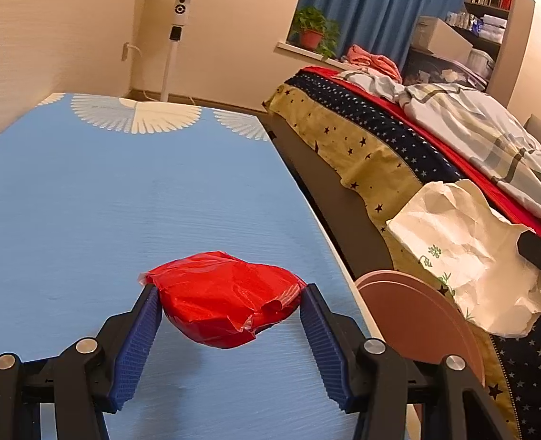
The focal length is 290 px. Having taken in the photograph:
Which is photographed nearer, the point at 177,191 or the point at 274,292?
the point at 274,292

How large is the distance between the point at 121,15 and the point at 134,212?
100.3 centimetres

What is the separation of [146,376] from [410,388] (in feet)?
0.521

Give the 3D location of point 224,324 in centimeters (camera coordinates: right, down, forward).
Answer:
(-1.6, 3.7, 10.0)

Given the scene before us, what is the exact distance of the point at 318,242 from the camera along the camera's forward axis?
12.64 inches

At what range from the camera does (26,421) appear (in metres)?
0.043

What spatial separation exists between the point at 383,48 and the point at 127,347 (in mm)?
2734

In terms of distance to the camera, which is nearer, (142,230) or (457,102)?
(142,230)

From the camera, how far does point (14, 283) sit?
16.0cm

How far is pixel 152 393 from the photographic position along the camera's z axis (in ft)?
0.492

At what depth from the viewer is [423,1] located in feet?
5.969

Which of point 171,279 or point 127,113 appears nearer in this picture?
point 171,279

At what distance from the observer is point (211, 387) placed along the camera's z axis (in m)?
0.168

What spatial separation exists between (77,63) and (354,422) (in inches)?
34.07

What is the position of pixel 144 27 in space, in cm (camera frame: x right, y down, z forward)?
(-61.1, -98.9, 115.9)

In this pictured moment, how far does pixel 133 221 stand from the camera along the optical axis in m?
0.267

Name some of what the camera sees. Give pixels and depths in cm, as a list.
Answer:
- blue table [41, 214]: 22.3 cm
- red plastic wrapper [227, 297]: 10.7 cm

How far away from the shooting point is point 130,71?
1.245 metres
